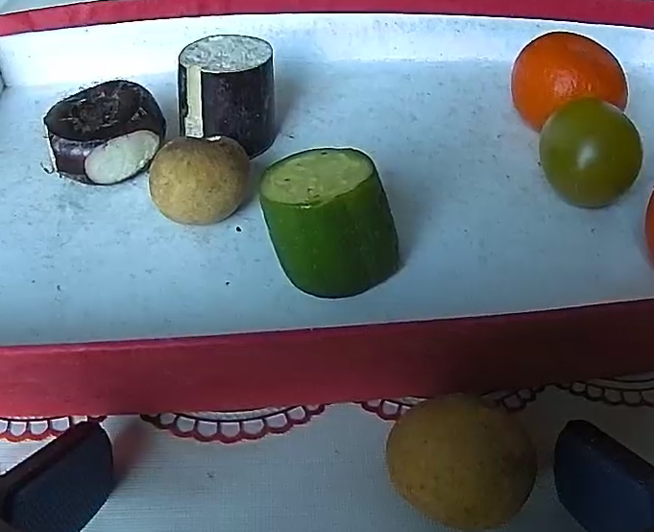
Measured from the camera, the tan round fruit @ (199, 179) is 20.3 centimeters away.
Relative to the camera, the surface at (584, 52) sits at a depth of 24.0 centimeters.
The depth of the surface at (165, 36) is 28.9 centimeters.
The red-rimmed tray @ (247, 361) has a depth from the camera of 14.9 centimeters.
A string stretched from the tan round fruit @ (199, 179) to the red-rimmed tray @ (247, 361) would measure 7.3 centimeters.
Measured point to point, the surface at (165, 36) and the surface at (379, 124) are 10.2 centimeters apart.
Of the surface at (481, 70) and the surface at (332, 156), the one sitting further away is the surface at (481, 70).
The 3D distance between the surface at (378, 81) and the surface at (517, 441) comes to 19.0 centimeters.
